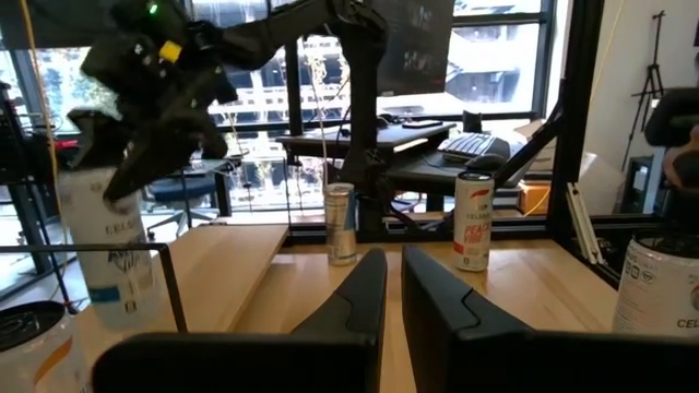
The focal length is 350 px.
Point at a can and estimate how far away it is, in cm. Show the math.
Location: (474, 181)
Endpoints: (470, 270), (475, 172)
Size in pixels = √((475 − 470)² + (270 − 172)²) = 98 px
Physical size ≈ 15.5 cm
Distance = focal length × physical size ÷ size in pixels = 350 × 15.5 ÷ 98 = 55.4 cm
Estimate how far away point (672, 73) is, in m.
2.63
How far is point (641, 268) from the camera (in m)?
0.29
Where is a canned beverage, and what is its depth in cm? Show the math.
Location: (341, 213)
Endpoints: (338, 182), (343, 264)
Size in pixels = √((343 − 338)² + (264 − 182)²) = 82 px
Physical size ≈ 14.0 cm
Distance = focal length × physical size ÷ size in pixels = 350 × 14.0 ÷ 82 = 59.8 cm
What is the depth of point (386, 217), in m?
0.71
